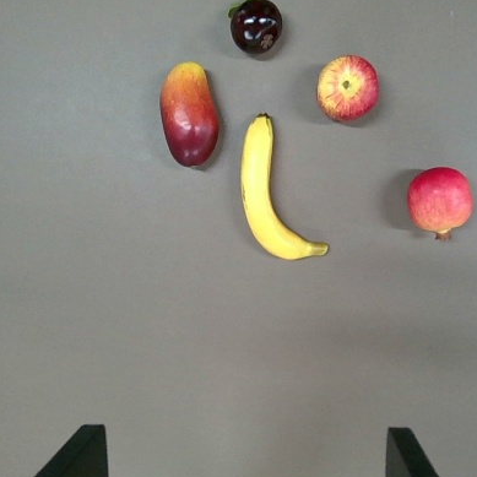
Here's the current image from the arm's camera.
[INFO] the banana near (274, 236) forward offset from the gripper tips along the tool axis (inches): 17.3
[INFO] horizontal and vertical TCP correction for the banana near (274, 236) (inches; count right and up as positive): (0.3, 2.7)
